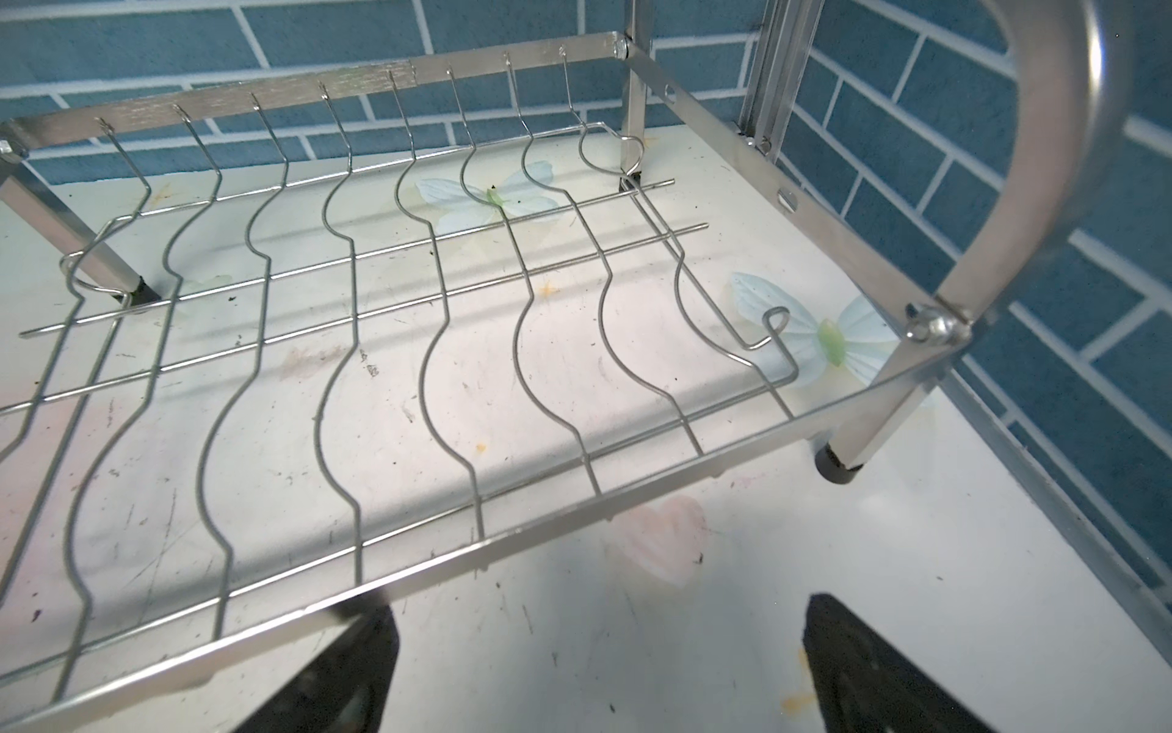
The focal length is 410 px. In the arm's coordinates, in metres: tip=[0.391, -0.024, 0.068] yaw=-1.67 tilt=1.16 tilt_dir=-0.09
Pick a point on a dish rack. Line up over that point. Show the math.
Dish rack: pixel (405, 273)
Where the gripper would land: (595, 659)
Gap right in the picture ≈ -0.115 m
Gap up in the picture ≈ 0.182 m
Picture right, in the arm's axes = (cos(yaw), sin(yaw)) = (cos(-1.67), sin(-1.67)) = (-0.099, -0.995)
Picture up, in the arm's axes = (-sin(yaw), cos(yaw)) = (0.995, -0.099)
Move = gap right × picture right + gap up × picture up = -0.115 × (-0.099, -0.995) + 0.182 × (0.995, -0.099) = (0.192, 0.096) m
New position = tip + move = (0.391, -0.024) + (0.192, 0.096) = (0.583, 0.072) m
Distance to move = √(0.192² + 0.096²) = 0.215 m
Lined up before the move (within 0.02 m)? 0.215 ≥ 0.02, so no
